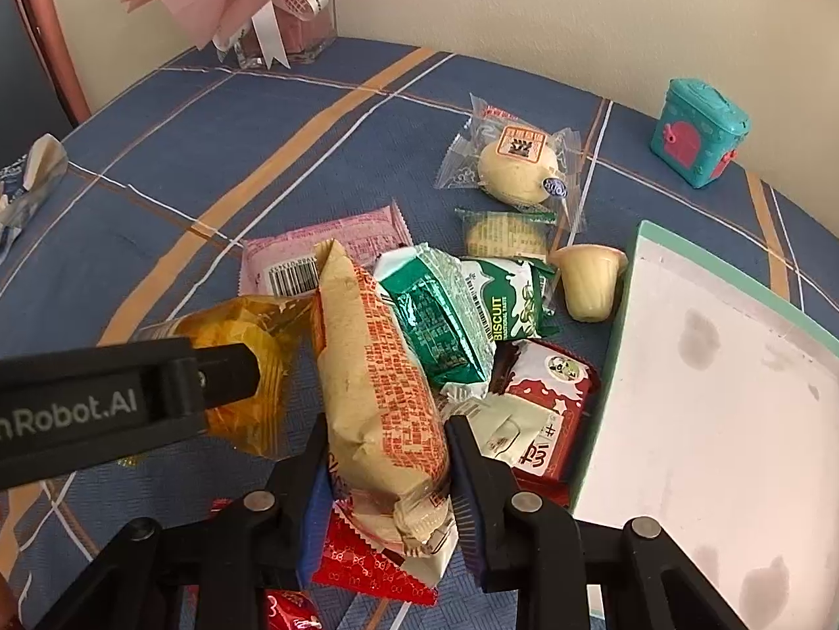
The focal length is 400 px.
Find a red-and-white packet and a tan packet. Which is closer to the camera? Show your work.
Red-and-white packet: pixel (275, 266), depth ≈ 20.5 cm
Tan packet: pixel (385, 426), depth ≈ 9.8 cm
Depths: 9.8 < 20.5
Closer: tan packet
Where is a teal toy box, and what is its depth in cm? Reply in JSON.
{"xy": [699, 132], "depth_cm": 25.1}
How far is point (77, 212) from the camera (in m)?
0.298
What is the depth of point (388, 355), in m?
0.113
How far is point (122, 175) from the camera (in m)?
0.320
